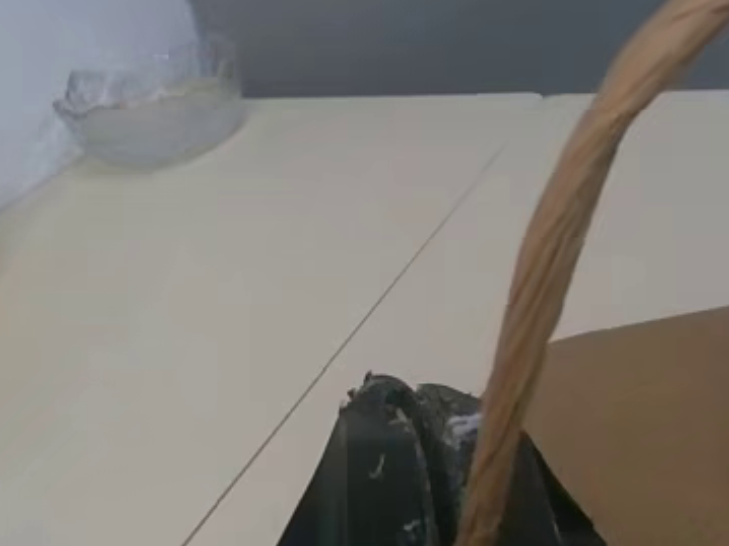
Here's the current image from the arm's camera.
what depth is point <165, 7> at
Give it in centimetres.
approximately 80 centimetres
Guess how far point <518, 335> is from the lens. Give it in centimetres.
approximately 6 centimetres
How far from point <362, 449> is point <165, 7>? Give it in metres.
approximately 0.80 metres
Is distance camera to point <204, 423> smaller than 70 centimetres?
yes
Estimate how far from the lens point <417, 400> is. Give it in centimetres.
approximately 9 centimetres
